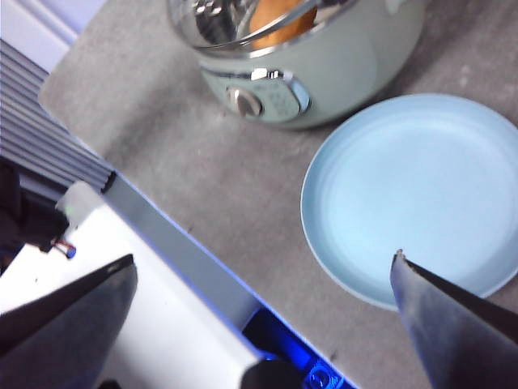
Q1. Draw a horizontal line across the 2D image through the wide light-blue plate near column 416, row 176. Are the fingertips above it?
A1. No

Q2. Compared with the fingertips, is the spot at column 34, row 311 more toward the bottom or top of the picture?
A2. Bottom

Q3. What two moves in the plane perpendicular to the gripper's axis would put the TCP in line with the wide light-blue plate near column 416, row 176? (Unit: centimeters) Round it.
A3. Right: 14 centimeters and down: 4 centimeters

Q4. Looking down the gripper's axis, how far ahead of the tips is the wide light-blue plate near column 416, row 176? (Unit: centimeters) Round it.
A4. 21 centimeters

